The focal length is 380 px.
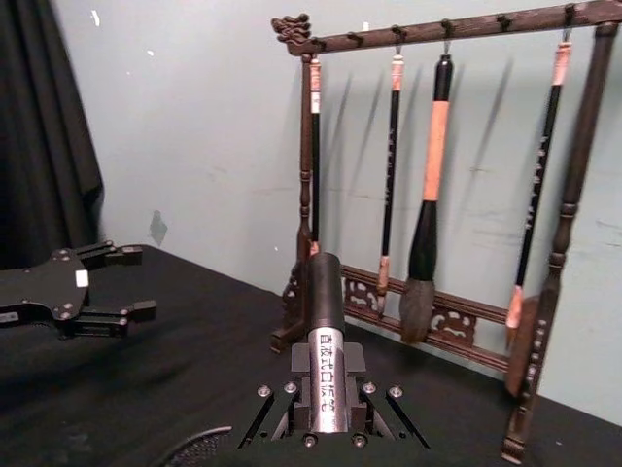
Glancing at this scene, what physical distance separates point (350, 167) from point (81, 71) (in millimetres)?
725

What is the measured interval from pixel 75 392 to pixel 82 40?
2.467ft

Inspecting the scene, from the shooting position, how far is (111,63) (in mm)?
750

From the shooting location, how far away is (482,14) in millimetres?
340

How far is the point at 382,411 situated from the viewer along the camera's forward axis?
129 millimetres

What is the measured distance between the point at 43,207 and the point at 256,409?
0.945 meters

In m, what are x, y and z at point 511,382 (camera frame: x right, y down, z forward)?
(0.176, 0.130, 0.330)

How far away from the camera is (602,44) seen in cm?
24.8

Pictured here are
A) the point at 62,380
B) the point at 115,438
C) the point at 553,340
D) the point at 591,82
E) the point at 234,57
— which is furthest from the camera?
the point at 234,57

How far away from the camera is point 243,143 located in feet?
1.864

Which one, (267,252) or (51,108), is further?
(51,108)

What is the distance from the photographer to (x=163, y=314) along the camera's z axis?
20.87 inches

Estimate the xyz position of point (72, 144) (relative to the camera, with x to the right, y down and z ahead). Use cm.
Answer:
(-54.0, -20.4, 86.7)

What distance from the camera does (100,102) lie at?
81.6 centimetres

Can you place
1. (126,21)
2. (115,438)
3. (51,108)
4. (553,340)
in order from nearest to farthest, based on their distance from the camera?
(115,438)
(553,340)
(126,21)
(51,108)

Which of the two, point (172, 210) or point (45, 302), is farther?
point (172, 210)

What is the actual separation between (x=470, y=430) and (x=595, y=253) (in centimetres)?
18.8

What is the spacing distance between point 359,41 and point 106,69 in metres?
0.643

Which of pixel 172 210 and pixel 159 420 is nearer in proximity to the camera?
pixel 159 420

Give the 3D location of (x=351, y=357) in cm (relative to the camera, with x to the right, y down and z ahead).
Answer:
(1.7, 4.9, 15.1)

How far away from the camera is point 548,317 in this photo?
0.304 m

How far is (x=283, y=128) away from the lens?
0.515m

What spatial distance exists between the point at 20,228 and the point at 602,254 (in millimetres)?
1077
